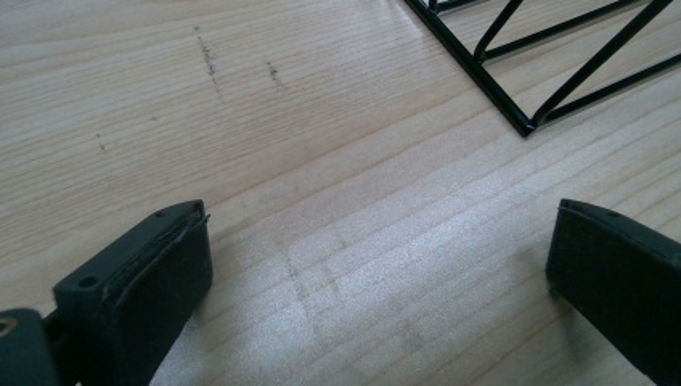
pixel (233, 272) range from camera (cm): 10.1
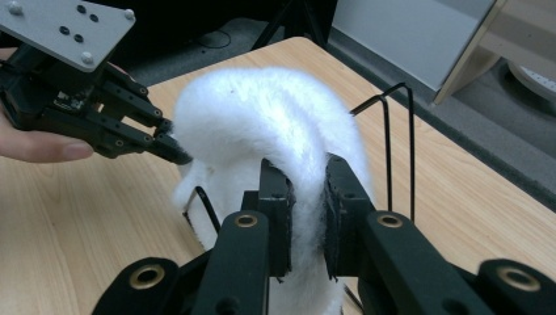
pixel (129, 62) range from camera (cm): 144.1
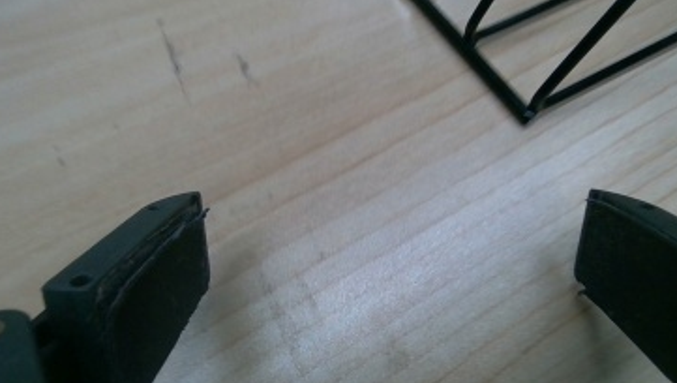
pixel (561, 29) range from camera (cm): 13.7
